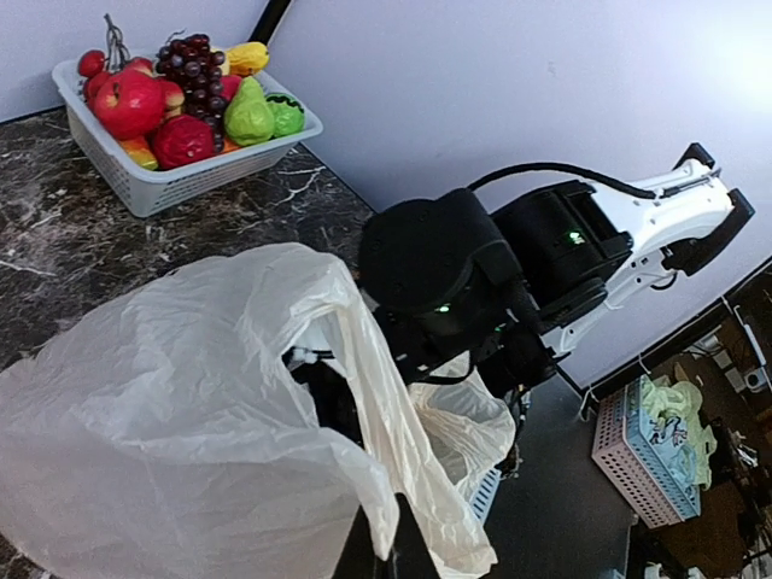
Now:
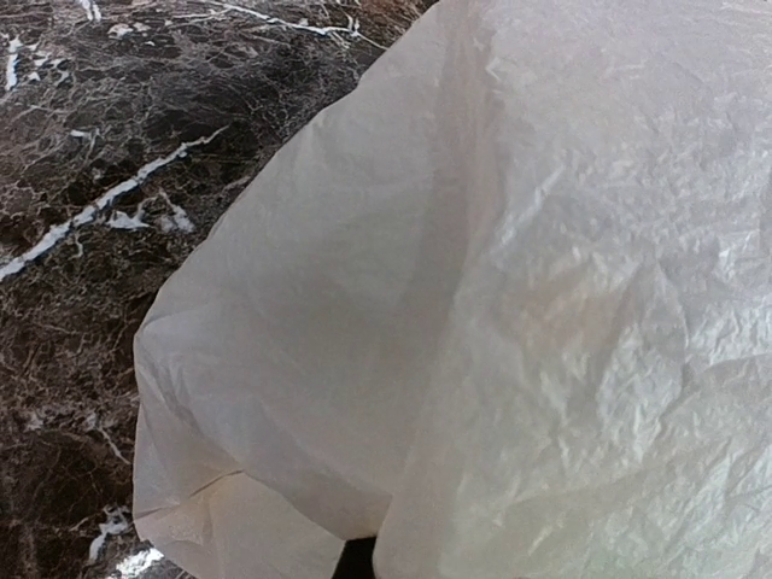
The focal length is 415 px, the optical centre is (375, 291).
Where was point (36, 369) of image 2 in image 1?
out of view
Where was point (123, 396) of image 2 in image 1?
out of view
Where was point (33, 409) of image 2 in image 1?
out of view
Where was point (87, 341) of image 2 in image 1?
out of view
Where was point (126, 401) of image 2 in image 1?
out of view
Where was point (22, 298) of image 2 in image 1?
out of view
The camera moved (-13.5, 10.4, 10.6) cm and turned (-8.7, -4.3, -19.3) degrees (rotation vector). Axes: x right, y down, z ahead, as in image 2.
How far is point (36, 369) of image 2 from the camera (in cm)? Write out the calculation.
Same point in image 1: out of view, so can't triangulate
Depth by eye ≈ 12.7 cm
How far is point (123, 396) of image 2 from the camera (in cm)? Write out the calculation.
Same point in image 1: out of view, so can't triangulate
Depth by eye ≈ 14.9 cm
